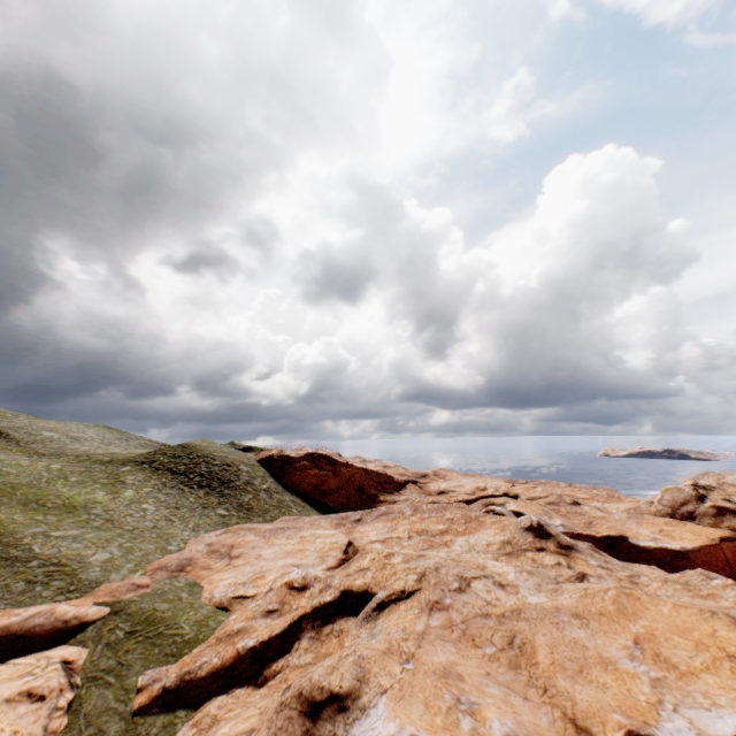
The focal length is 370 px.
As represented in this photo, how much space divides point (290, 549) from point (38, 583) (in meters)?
17.0

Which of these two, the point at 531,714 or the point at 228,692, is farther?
the point at 228,692

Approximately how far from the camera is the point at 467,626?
821 inches

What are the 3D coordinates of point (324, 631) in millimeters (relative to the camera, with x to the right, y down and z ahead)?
(-2501, 15307, 21344)

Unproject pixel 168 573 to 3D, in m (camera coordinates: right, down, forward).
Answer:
(-14.78, 15.21, 27.27)

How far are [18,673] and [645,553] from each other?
51.6 metres

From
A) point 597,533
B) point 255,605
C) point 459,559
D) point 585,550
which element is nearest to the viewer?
point 255,605

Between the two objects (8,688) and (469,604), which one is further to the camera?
(469,604)

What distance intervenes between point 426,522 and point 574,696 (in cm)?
2712

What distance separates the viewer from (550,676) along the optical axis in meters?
17.2

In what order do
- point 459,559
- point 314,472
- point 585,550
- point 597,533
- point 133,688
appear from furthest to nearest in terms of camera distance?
1. point 314,472
2. point 597,533
3. point 585,550
4. point 459,559
5. point 133,688

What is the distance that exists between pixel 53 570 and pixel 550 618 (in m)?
32.0

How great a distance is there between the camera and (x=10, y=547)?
2609 cm

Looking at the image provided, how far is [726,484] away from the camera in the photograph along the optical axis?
224 ft

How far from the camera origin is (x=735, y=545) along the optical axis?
3994cm

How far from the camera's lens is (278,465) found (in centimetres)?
5825

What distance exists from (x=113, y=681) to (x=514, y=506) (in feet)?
139

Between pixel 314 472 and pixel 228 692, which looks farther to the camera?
pixel 314 472

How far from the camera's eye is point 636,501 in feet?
224

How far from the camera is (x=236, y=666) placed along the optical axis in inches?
757

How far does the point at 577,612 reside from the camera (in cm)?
2147

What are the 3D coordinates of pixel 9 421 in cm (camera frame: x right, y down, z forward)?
(-6279, 937, 6450)

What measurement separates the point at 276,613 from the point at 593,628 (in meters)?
18.2
